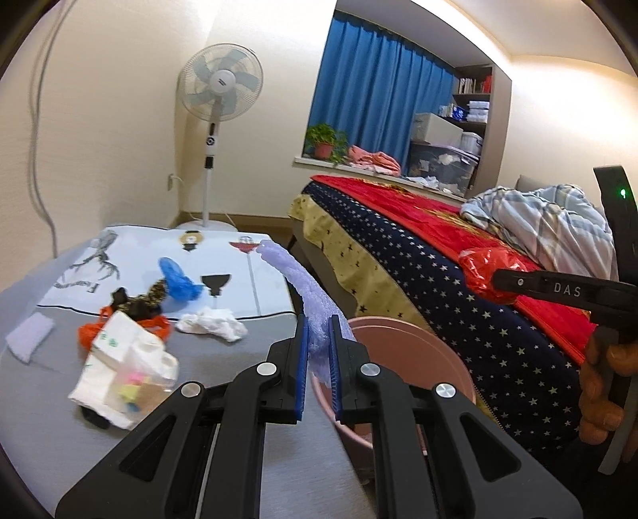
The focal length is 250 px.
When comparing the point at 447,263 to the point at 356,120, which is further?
the point at 356,120

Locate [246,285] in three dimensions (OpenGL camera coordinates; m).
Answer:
(-0.126, -0.042, -0.411)

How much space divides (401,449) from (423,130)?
264.9 centimetres

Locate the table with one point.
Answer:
[48,419]

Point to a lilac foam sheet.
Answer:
(295, 279)

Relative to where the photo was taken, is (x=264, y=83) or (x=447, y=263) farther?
(x=264, y=83)

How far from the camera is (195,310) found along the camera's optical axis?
1.077 feet

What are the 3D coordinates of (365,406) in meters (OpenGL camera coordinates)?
(0.014, -0.043, -0.062)

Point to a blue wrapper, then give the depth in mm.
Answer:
(177, 279), 313 mm

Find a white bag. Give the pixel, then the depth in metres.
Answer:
(127,371), 0.157 metres

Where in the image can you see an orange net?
[91,333]

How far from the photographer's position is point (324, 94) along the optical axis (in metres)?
1.90

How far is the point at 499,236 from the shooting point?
0.71 m

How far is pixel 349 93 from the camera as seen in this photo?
194.5 centimetres

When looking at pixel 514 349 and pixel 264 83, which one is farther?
pixel 264 83

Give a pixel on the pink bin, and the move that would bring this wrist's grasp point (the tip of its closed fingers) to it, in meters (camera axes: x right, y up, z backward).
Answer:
(418, 343), offset (0.175, -0.110, -0.258)

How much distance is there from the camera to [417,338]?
1.283 ft

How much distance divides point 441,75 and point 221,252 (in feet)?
10.35

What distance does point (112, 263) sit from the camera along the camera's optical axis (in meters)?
0.36

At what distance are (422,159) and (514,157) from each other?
1.20 m

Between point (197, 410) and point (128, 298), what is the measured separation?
12.68 inches

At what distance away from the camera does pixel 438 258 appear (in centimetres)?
40.9

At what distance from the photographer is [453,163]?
1954 mm
